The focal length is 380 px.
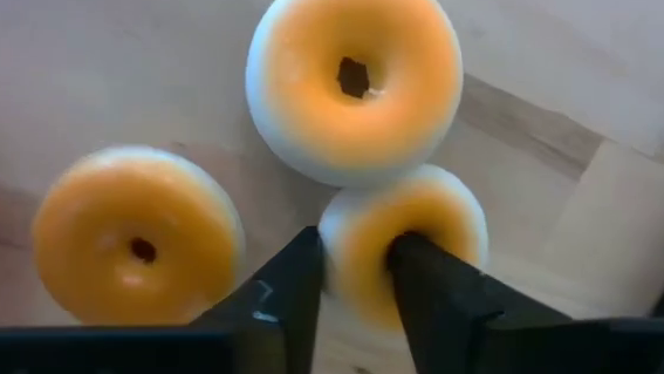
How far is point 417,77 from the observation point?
3.22 inches

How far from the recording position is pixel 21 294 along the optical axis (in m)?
0.11

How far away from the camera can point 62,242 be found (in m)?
0.09

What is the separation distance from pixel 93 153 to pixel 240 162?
0.04 metres

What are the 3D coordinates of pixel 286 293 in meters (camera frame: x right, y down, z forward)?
(-0.008, 0.019, 0.066)

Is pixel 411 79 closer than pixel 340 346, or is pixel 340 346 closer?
pixel 411 79

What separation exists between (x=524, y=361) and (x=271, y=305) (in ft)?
0.12

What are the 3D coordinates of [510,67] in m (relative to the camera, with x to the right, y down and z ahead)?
(0.049, -0.033, 0.105)

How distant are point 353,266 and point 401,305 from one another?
1.5 cm

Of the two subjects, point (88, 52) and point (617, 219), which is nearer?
point (88, 52)

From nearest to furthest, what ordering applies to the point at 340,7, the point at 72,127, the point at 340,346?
the point at 340,7 < the point at 72,127 < the point at 340,346

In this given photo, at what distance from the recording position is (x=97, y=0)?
94mm

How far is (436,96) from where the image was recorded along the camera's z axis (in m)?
0.08

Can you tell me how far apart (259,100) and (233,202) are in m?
0.04

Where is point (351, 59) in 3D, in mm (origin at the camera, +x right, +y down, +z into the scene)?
(4, -29, 86)

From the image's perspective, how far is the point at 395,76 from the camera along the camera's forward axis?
83mm

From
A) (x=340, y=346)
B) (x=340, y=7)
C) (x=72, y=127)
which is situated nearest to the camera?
(x=340, y=7)

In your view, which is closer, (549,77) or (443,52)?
(443,52)

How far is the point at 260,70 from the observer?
0.08 metres

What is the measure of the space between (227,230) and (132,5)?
0.203ft

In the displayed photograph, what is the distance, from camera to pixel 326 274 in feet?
0.33

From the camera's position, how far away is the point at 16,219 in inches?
4.19
